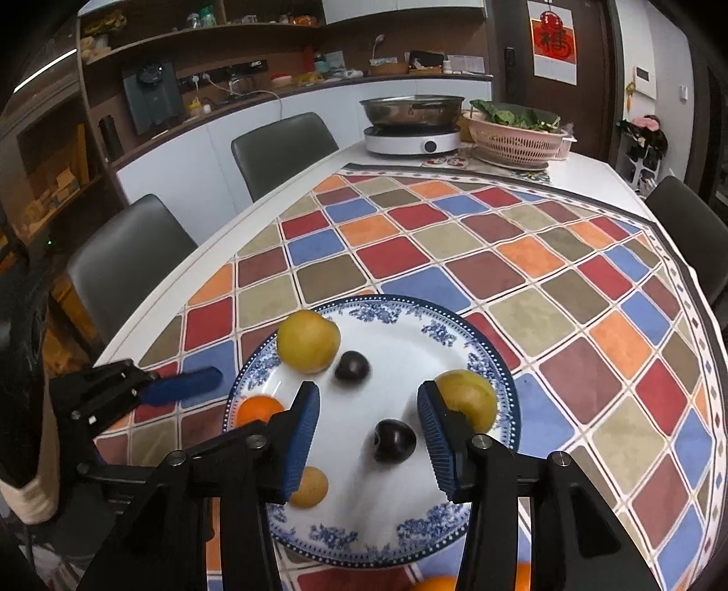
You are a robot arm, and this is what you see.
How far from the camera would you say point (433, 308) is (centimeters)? 23.5 cm
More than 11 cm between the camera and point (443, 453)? no
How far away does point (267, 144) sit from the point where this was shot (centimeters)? 66.9 cm
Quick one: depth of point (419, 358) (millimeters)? 214 mm
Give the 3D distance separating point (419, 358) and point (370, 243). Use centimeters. 18.0 cm
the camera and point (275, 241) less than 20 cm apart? no
